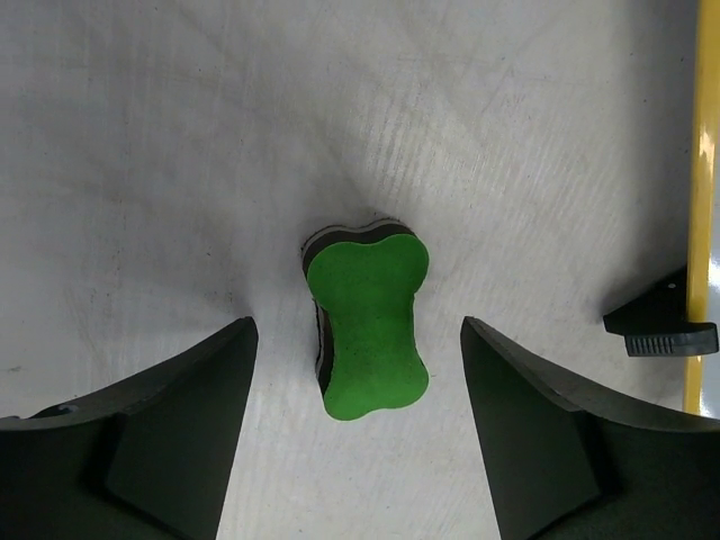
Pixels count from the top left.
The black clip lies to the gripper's right.
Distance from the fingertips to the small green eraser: 0.004 meters.
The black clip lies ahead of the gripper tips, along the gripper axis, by 0.015 meters.
